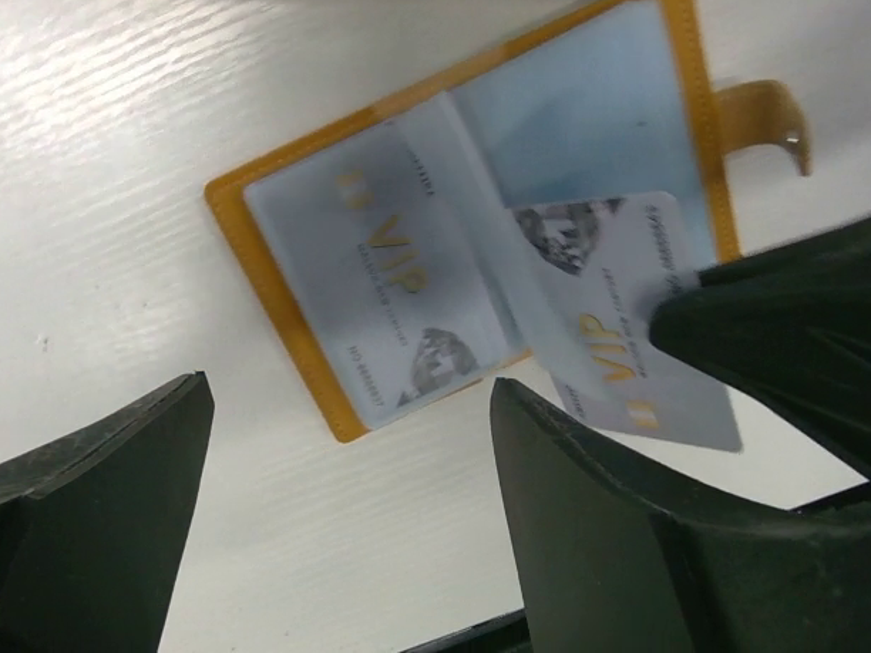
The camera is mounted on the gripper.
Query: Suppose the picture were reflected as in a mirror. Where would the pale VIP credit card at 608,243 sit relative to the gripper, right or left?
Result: left
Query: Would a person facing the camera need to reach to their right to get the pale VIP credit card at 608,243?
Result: no
